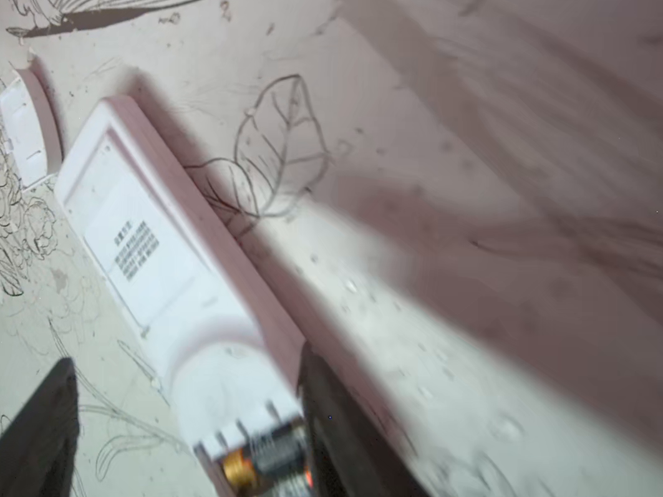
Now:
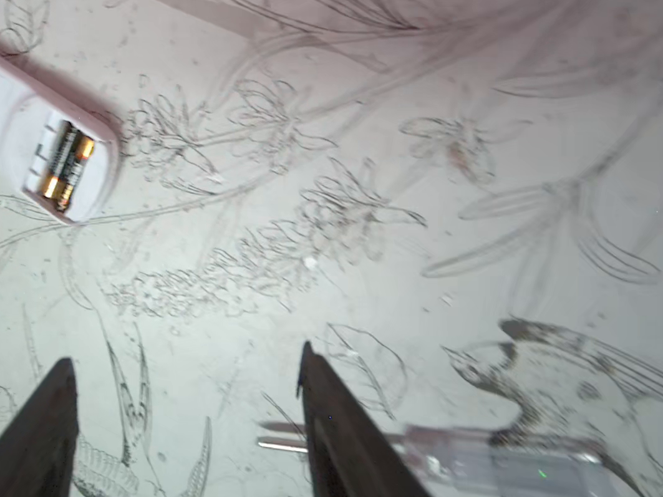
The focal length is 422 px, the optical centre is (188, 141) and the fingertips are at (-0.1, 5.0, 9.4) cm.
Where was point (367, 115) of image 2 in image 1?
out of view
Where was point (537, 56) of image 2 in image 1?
out of view
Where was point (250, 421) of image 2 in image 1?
out of view
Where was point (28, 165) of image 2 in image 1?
[215, 426]
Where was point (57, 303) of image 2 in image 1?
out of view
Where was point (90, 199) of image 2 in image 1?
out of view
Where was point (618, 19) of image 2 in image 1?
out of view
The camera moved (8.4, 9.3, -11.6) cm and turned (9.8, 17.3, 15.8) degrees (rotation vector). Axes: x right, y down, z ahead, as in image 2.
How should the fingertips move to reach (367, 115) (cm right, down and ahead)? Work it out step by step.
Same point in image 1: out of view, so can't triangulate
Estimated depth: about 19.1 cm
Right of the camera = (x - centre x) * depth / focal length = (367 - 188) * 19.1 / 422 = 8.1 cm
Down from the camera = (y - centre y) * depth / focal length = (115 - 141) * 19.1 / 422 = -1.2 cm
From the fingertips = (right, down, depth) - fingertips = (8.1, -1.2, 19.1) - (-0.1, 5.0, 9.4) = (8.2, -6.2, 9.7) cm
Between the fingers? no
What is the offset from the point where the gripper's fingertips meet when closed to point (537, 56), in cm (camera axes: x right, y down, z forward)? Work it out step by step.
Same point in image 1: out of view, so can't triangulate
Estimated depth: about 16.8 cm
Right of the camera: about 13.9 cm
Down from the camera: about -3.2 cm
From the fingertips = (right, down, depth) - fingertips = (13.9, -3.2, 16.8) - (-0.1, 5.0, 9.4) = (14.0, -8.2, 7.4) cm
Between the fingers? no
